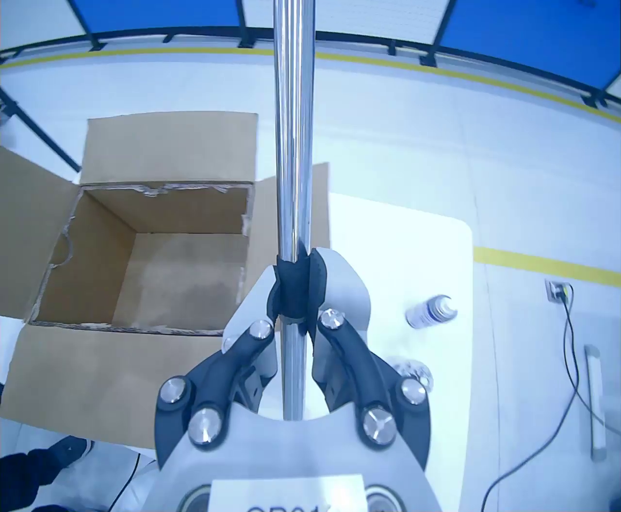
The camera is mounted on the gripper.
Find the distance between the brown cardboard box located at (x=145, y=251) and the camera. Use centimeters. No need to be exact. The brown cardboard box located at (x=145, y=251) sits about 50 cm away.
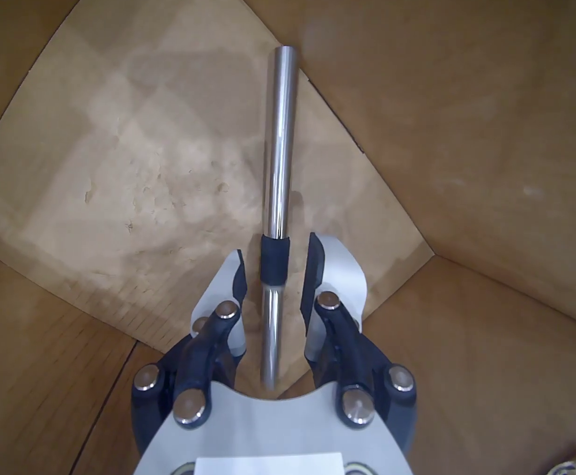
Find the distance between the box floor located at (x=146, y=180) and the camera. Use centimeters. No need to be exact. The box floor located at (x=146, y=180) sits about 15 cm away.
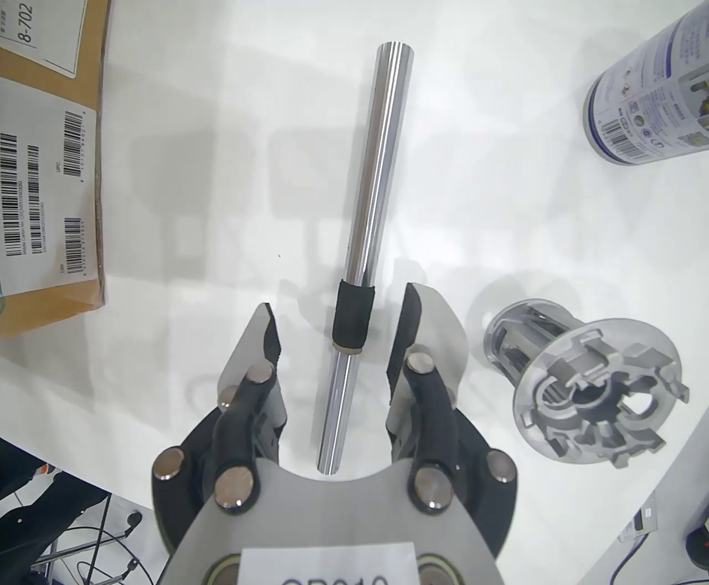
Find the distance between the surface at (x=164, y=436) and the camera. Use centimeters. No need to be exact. The surface at (x=164, y=436) sits about 21 cm away.
